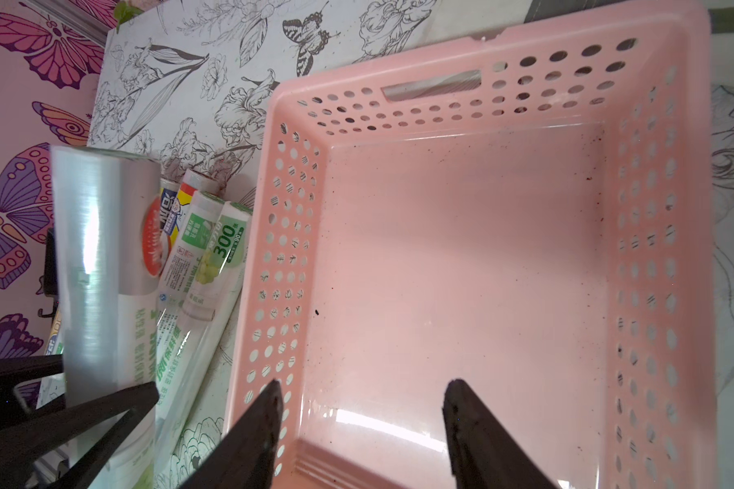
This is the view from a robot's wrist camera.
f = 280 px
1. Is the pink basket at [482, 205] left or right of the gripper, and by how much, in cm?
9 centimetres right
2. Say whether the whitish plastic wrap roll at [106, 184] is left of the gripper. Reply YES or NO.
YES
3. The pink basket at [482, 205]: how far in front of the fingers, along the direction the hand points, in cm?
15 centimetres
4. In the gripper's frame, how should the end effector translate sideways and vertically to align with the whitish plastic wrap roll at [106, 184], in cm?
13 centimetres left, 5 centimetres up
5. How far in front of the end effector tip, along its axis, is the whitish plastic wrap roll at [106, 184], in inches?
3 inches
